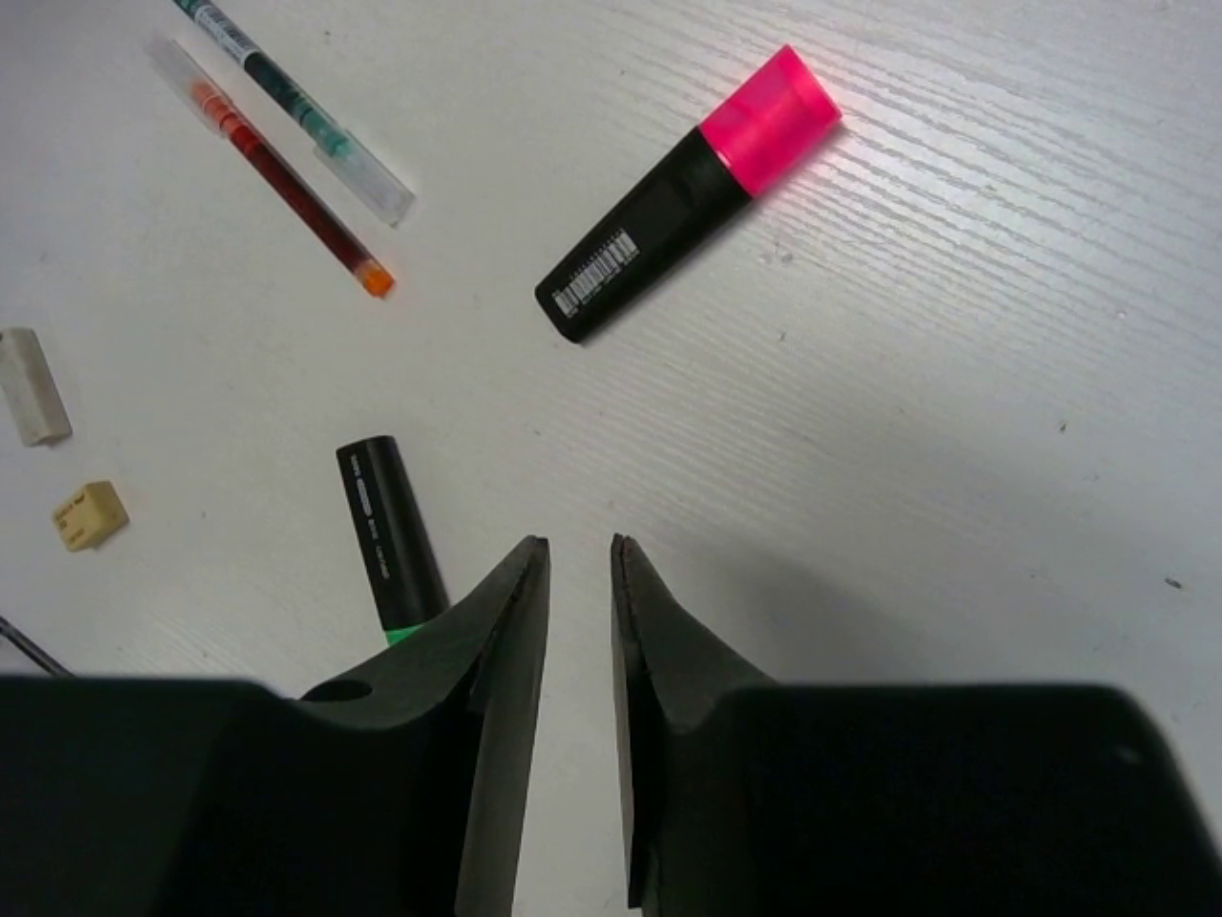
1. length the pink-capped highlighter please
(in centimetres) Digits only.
10.3
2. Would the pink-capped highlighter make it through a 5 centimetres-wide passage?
Yes
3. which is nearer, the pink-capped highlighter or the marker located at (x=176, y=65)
pink-capped highlighter
